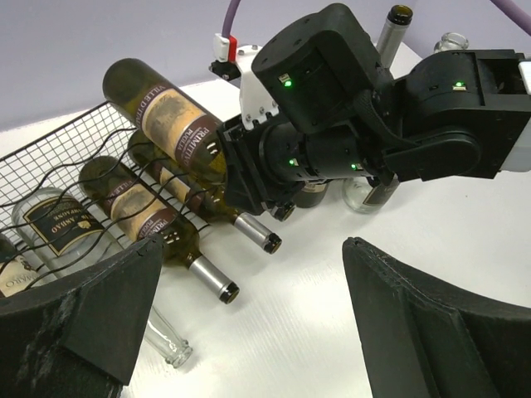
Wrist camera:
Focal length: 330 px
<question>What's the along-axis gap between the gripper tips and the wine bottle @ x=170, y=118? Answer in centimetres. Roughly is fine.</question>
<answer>24 cm</answer>
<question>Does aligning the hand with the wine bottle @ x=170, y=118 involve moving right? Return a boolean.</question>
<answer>False</answer>
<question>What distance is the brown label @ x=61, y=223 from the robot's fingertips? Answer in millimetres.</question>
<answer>364 mm</answer>
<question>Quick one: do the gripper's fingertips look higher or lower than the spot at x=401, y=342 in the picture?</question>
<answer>Higher</answer>
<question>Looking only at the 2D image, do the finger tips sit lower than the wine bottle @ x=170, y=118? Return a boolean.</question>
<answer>True</answer>
